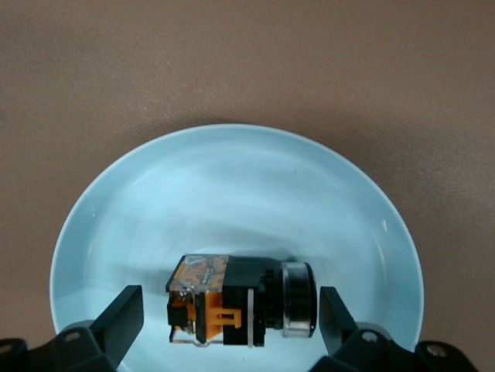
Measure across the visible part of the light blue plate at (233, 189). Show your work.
Actual size ≈ 17.5 cm
Edges: (56, 248), (414, 248)
Size in the image = 414 − 56 = 358 px
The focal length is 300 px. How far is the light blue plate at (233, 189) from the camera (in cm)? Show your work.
Distance from the camera = focal length × actual size ÷ size in the image = 300 × 17.5 ÷ 358 = 14.7 cm
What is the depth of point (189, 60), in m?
0.146
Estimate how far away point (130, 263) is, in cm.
16.1
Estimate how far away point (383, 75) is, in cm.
14.5
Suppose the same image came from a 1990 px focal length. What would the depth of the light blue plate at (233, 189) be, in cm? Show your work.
Distance from the camera = focal length × actual size ÷ size in the image = 1990 × 17.5 ÷ 358 = 97.3 cm
